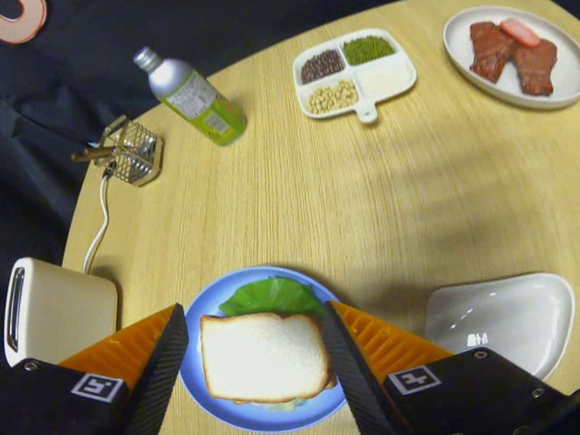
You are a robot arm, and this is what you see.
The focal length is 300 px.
The distance from the toaster at <58, 311> to the wooden table at <465, 192> is 509 millimeters.
The distance between the camera and the blue plate at <215, 407> comes out to 255 millimeters.
The picture puts the leafy greens at <272, 296> at a depth of 287 millimeters.
The green label at <191, 96> sits 337 millimeters from the camera.
The toaster at <58, 311> has a depth from the camera of 305 millimeters.
